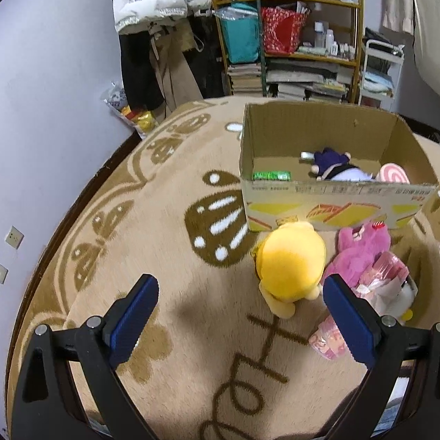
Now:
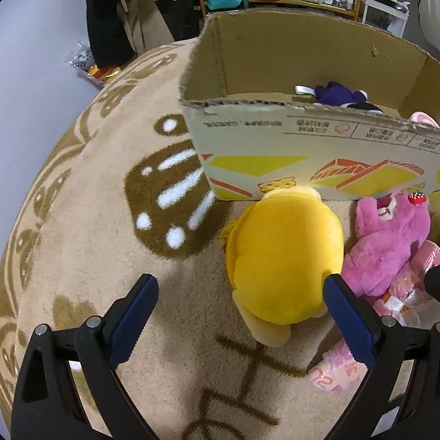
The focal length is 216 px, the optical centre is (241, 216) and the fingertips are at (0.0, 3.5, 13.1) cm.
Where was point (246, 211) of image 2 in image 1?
[267, 238]
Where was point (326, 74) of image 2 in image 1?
[323, 142]
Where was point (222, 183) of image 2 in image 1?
[255, 219]
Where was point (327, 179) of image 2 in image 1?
[316, 216]
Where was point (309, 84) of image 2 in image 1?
[311, 150]
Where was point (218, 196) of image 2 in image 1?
[250, 228]
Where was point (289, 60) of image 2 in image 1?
[297, 135]
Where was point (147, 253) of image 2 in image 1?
[201, 262]
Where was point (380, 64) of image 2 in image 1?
[361, 130]
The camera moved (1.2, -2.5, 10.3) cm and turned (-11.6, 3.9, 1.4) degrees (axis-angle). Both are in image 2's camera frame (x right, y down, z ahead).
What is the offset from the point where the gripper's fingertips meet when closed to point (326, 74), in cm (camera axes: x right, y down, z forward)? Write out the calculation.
Match in image 1: (323, 142)
Lens distortion: too large to triangulate
Depth by eye ≈ 18.5 cm
Right of the camera ≈ 9.4 cm
Down from the camera ≈ -15.6 cm
From the fingertips = (right, down, depth) - fingertips = (9.4, -15.6, 18.5) - (0.0, 3.5, 13.1) = (9.4, -19.1, 5.4) cm
If I closed now, would that point be between the fingertips? no
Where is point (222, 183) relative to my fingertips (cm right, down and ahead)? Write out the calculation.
Match in image 1: (255, 219)
Lens distortion: small
With the camera's turn undone = (255, 219) rotated by (11.6, -3.9, -1.4) degrees = (240, 175)
Shift in x = 240 - 222 = 18 px
Pixels from centre = 240 - 241 = -1 px
Depth = (focal length × move right - pixels from centre × move ahead) / shift = (216 × 1.2 - (-1) × 10.3) / 18 = (259.2 - (-10.3)) / 18 = 269.5 / 18 = 15.0 cm
Right of the camera = (x - centre x) × depth / focal length = (222 - 241) × 15.0 / 216 = -1.3 cm
Down from the camera = (y - centre y) × depth / focal length = (183 - 216) × 15.0 / 216 = -2.3 cm
From the fingertips = (right, down, depth) - fingertips = (-1.3, -2.3, 15.0) - (0.0, 3.5, 13.1) = (-1.3, -5.8, 1.9) cm
If I closed now, would that point be between the fingertips? no
